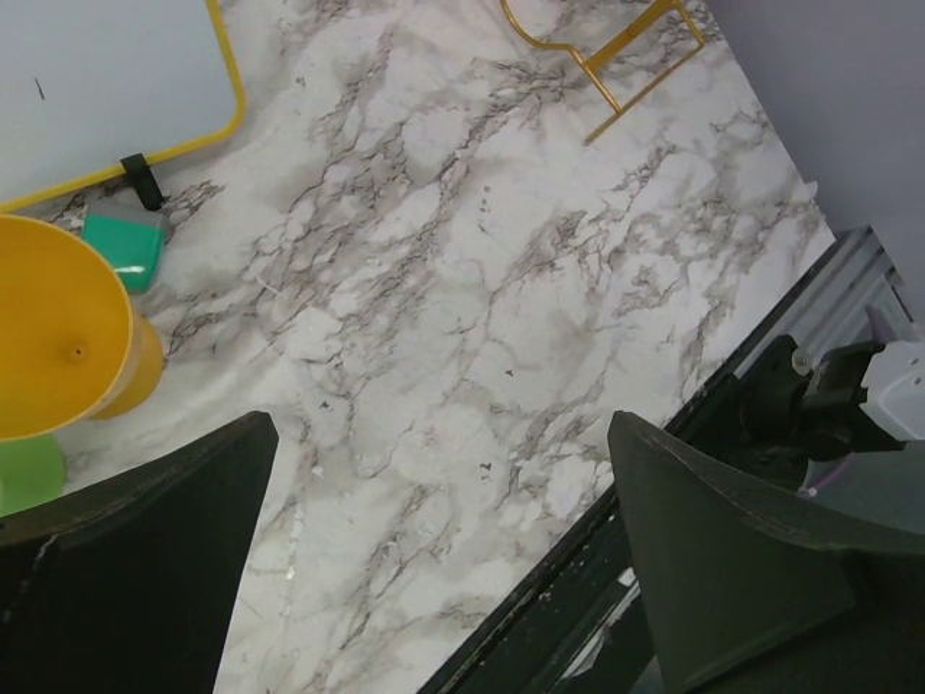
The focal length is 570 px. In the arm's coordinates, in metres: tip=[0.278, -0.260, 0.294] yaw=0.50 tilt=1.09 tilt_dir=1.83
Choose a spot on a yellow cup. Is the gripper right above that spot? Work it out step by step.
Yellow cup: at (81, 357)
Where the gripper would land: (295, 438)
Offset right in the image ≈ -0.124 m
Offset up in the image ≈ 0.043 m
Image right, in the arm's axes = (cos(yaw), sin(yaw)) = (cos(0.50), sin(0.50)) = (0.878, 0.479)
Image up, in the arm's axes = (-sin(yaw), cos(yaw)) = (-0.479, 0.878)
Move = offset right × image right + offset up × image up = -0.124 × (0.878, 0.479) + 0.043 × (-0.479, 0.878) = (-0.129, -0.022) m
Goal = tip + move = (0.278, -0.260) + (-0.129, -0.022) = (0.149, -0.282) m
Length of the move = √((-0.129)² + (-0.022)²) = 0.131 m
Lined up (within 0.02 m)? 0.131 ≥ 0.02, so no
